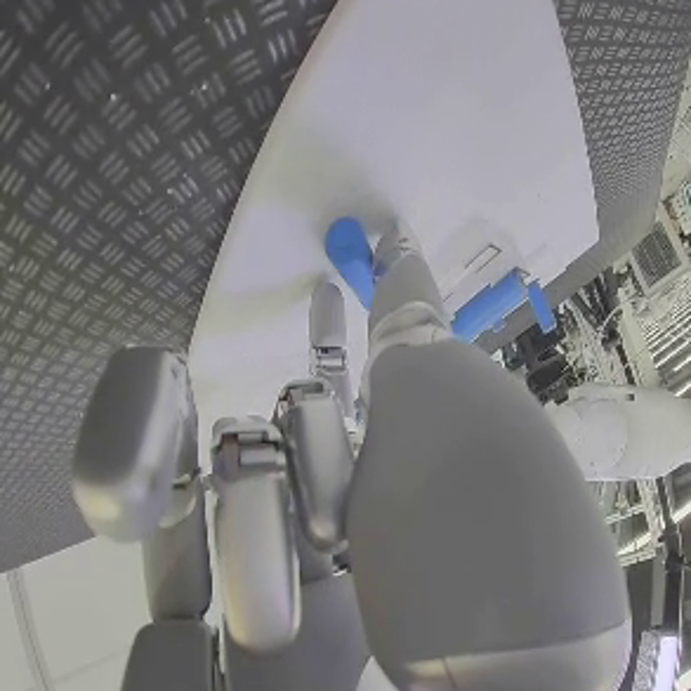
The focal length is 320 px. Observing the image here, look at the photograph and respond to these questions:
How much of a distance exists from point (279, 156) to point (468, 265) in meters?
0.136

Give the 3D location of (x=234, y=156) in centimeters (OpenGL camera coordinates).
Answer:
(-3.1, 4.1, -8.0)

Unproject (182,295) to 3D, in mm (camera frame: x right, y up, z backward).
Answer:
(-61, 16, -112)

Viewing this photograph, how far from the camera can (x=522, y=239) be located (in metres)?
0.190

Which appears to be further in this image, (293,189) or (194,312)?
(194,312)

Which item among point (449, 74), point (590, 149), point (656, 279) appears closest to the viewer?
point (449, 74)

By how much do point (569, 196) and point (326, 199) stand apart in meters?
0.173

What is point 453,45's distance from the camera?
71mm

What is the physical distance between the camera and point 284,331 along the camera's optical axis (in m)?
0.157

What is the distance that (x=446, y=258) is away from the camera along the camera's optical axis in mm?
169

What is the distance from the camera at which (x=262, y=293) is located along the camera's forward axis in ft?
0.417

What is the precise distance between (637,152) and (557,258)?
11.5 centimetres

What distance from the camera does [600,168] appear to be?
0.164 meters

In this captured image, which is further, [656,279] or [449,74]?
[656,279]

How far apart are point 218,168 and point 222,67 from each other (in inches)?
0.97

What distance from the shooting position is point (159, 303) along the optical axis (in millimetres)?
108

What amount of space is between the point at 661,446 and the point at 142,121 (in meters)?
0.547

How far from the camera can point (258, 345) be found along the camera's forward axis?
0.157 metres

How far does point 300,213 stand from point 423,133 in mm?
46

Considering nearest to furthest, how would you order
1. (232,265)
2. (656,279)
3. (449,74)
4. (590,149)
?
(449,74), (232,265), (590,149), (656,279)

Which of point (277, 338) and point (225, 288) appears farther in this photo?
point (277, 338)

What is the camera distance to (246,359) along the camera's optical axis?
16.3 cm

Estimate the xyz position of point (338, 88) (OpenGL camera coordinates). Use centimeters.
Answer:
(-0.3, 5.3, -7.3)
